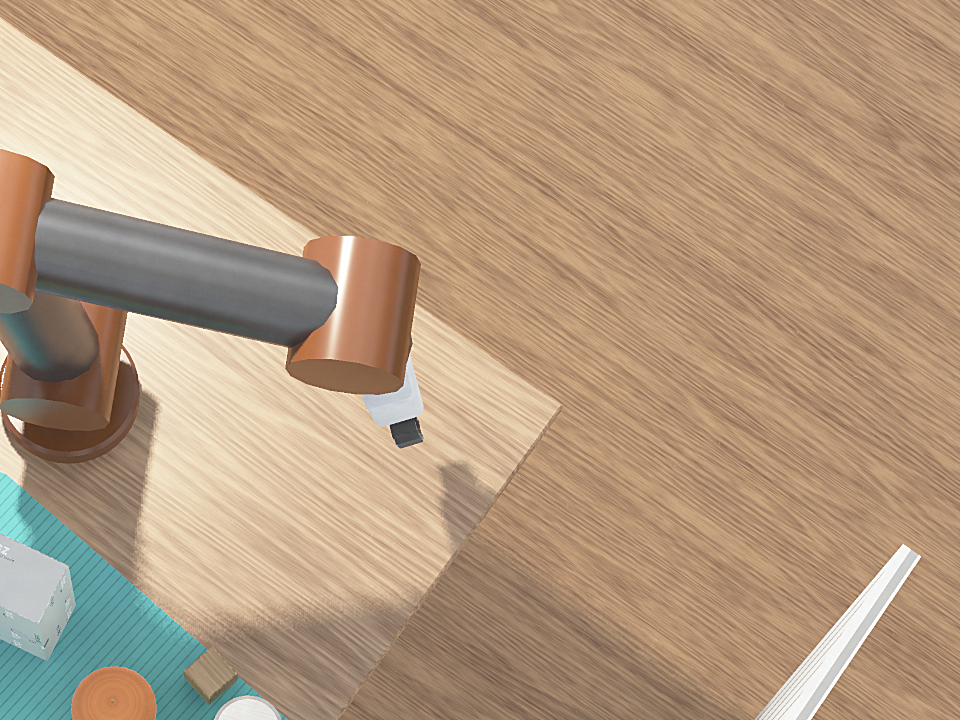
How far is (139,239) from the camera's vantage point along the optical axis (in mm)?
2964

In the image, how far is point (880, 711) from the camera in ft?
13.59

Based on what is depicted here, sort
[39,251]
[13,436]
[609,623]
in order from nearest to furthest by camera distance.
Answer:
[39,251] < [13,436] < [609,623]

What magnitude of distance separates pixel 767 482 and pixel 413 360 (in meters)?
0.86

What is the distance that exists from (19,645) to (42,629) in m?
0.12

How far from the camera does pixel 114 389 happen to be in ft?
10.78

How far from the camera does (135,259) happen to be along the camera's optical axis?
9.703 ft

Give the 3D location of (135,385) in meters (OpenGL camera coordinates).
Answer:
(-0.335, -0.025, -3.401)

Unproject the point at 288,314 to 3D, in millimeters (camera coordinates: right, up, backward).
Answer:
(-165, 39, -3019)

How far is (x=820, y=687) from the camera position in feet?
10.39

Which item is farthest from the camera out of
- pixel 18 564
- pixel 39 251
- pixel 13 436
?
pixel 13 436

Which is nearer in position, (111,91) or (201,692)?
(201,692)

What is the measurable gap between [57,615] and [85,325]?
0.29 metres

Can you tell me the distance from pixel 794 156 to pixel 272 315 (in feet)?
4.74

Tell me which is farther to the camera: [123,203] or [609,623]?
[609,623]

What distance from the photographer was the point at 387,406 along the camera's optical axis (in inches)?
125.95

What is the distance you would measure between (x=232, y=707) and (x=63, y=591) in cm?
19.1

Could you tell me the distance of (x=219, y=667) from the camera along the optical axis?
10.921 feet

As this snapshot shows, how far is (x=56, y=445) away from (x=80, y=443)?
0.02 metres

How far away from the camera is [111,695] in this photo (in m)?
3.28

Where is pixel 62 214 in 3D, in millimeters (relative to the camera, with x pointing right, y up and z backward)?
(-351, 122, -2941)

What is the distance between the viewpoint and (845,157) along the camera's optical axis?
14.207ft

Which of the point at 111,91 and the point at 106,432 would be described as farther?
the point at 111,91
